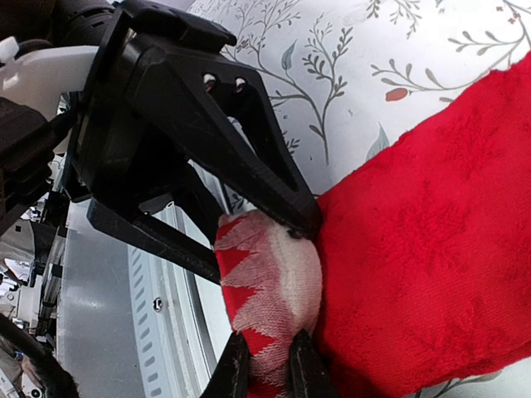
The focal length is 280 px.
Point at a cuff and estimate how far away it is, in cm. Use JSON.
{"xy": [278, 282], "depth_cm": 8.5}
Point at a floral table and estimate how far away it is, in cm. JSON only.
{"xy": [398, 50], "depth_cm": 11.3}
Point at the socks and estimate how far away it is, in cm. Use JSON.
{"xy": [422, 240], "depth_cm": 7.4}
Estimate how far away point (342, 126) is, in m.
0.123
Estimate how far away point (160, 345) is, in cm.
15.9
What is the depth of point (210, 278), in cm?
11.5
